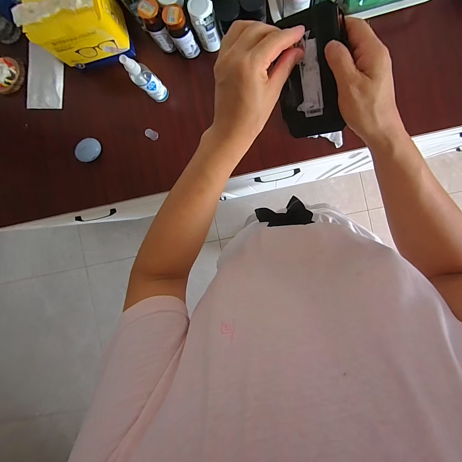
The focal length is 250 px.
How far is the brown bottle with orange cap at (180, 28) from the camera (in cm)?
50.5
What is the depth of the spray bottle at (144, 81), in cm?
49.4
